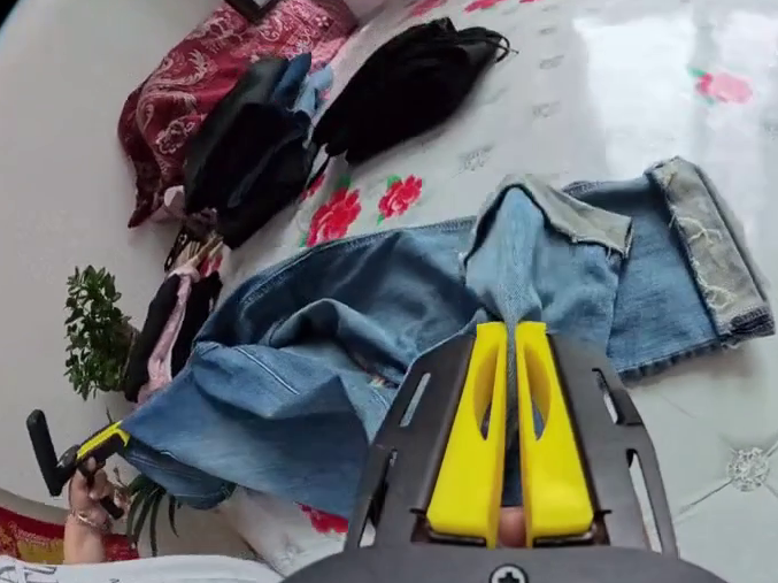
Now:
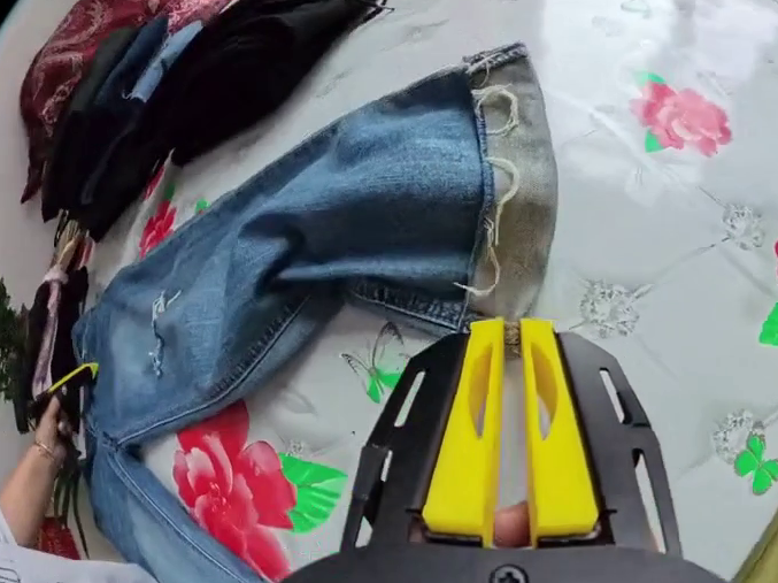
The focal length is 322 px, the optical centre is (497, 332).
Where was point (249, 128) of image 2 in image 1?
[428, 134]
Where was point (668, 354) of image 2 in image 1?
[754, 192]
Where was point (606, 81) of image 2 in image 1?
[675, 82]
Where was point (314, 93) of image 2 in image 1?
[483, 103]
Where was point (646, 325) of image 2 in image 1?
[737, 181]
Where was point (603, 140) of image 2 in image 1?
[685, 109]
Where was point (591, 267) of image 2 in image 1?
[700, 161]
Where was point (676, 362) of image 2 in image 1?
[760, 195]
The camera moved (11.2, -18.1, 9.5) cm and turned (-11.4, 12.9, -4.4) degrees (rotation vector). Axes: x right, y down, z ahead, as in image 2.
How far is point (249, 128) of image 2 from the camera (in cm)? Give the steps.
In image 1: (428, 134)
Lens distortion: too large to triangulate
Estimated depth ≈ 26.6 cm
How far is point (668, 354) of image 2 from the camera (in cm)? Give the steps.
In image 1: (754, 192)
Lens distortion: too large to triangulate
Estimated depth ≈ 16.6 cm
